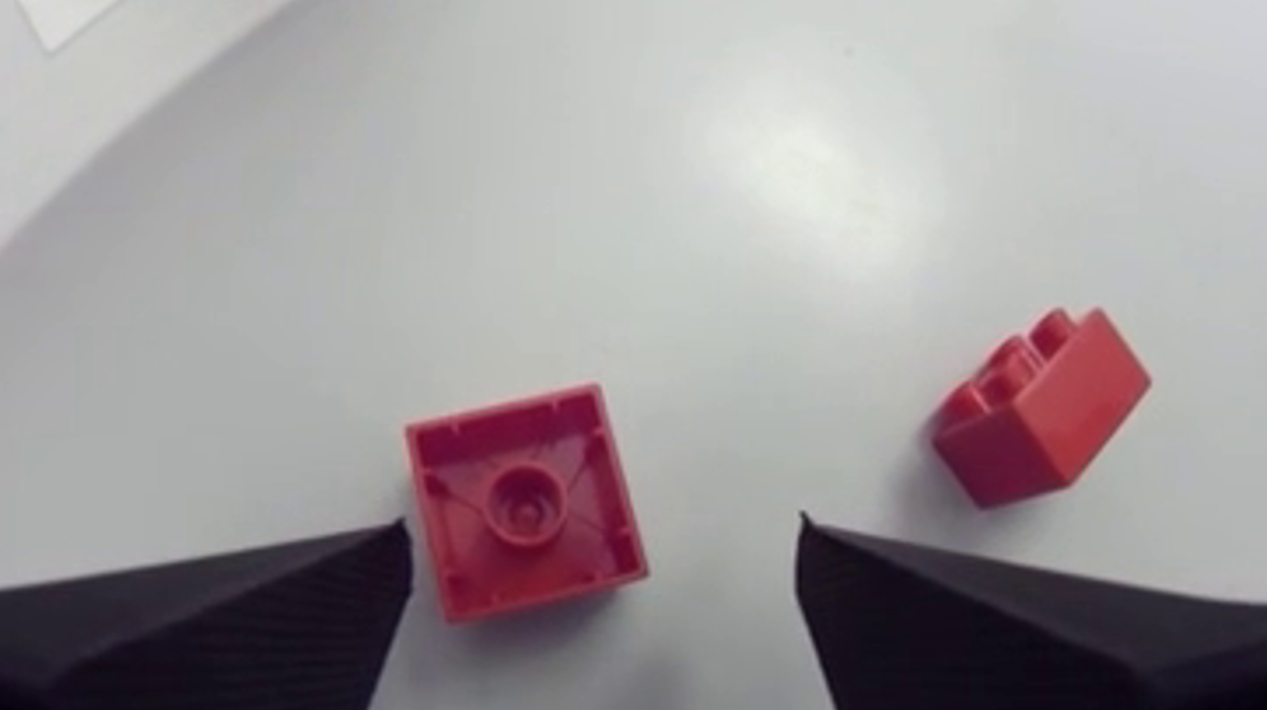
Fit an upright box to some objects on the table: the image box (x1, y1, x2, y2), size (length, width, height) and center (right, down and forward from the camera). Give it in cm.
1. red toy brick: [931, 311, 1152, 507]; [3.4, 2.6, 3.1]; [7.6, 1.1, 14.1] cm

